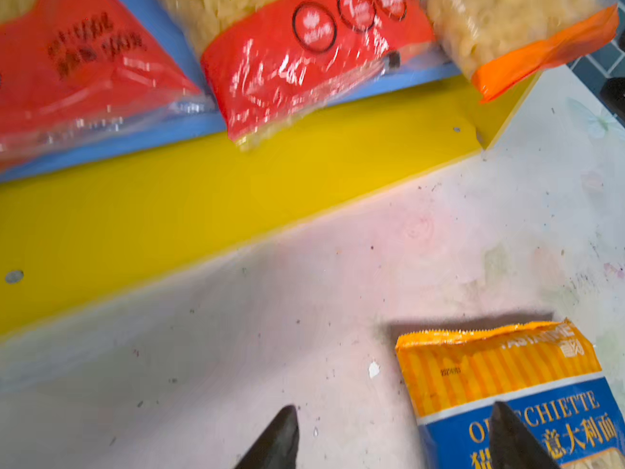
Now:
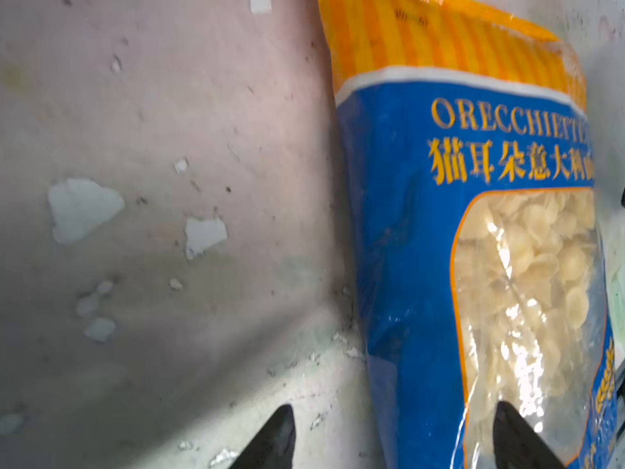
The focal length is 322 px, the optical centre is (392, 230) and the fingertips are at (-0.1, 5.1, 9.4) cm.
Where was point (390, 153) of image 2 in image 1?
[449, 466]
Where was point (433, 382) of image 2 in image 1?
out of view
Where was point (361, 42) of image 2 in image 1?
[425, 396]
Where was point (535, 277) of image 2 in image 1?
out of view
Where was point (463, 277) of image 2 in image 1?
out of view
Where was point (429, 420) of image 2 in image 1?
out of view
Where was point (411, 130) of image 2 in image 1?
[459, 449]
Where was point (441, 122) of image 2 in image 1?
[476, 439]
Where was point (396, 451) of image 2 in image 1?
out of view
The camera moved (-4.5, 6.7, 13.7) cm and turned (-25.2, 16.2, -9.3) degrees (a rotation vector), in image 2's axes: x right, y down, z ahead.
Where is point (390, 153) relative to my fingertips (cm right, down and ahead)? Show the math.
In image 1: (449, 466)
Lens distortion: small, but non-square pixels can throw off triangulation
Depth ~ 12.0 cm
Right of the camera ~ -0.1 cm
Down from the camera ~ -2.7 cm
From the fingertips = (right, down, depth) - fingertips = (-0.1, -2.7, 12.0) - (-0.1, 5.1, 9.4) = (0.0, -7.8, 2.6) cm
If I closed now, would that point be between the fingertips? no
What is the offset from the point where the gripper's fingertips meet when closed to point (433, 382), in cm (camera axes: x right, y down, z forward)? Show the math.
In image 1: out of view, so can't triangulate
Depth ~ 11.9 cm
Right of the camera ~ 1.6 cm
Down from the camera ~ 5.2 cm
From the fingertips = (right, down, depth) - fingertips = (1.6, 5.2, 11.9) - (-0.1, 5.1, 9.4) = (1.7, 0.1, 2.5) cm
If I closed now, would that point be between the fingertips? no
